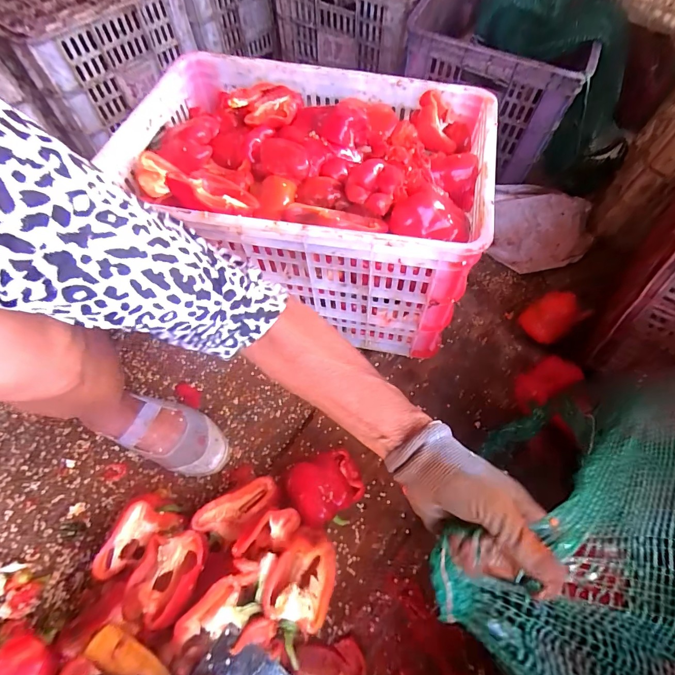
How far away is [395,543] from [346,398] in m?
0.35

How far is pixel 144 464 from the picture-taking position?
2.006ft

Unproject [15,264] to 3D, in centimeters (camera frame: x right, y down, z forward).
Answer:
(-14.0, -3.3, 17.2)

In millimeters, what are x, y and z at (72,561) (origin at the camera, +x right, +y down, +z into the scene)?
(-362, 307, 557)

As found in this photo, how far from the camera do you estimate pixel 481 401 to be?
63.2 centimetres

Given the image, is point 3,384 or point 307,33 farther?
point 307,33

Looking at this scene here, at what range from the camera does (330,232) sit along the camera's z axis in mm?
422

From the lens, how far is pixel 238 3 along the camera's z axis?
79.6 cm

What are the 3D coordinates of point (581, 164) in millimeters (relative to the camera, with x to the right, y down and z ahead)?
(622, -441, 887)

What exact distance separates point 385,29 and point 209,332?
874mm

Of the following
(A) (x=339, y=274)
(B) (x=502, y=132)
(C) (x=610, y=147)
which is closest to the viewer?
(A) (x=339, y=274)

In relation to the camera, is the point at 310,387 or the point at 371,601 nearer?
the point at 310,387

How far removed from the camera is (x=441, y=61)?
70.9 centimetres

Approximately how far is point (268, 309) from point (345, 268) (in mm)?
195

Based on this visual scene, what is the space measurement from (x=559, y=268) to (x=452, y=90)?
1.344ft

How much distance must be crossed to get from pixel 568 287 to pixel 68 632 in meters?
0.93

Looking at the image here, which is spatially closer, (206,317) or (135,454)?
(206,317)

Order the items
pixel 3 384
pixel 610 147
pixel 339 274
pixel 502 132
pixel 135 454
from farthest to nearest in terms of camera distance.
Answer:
pixel 610 147
pixel 502 132
pixel 135 454
pixel 339 274
pixel 3 384

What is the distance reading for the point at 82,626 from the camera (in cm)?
47.1

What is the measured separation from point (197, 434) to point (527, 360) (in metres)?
0.58

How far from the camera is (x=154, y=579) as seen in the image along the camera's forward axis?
468mm

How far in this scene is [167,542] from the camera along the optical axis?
18.75 inches

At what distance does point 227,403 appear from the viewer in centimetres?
65.3
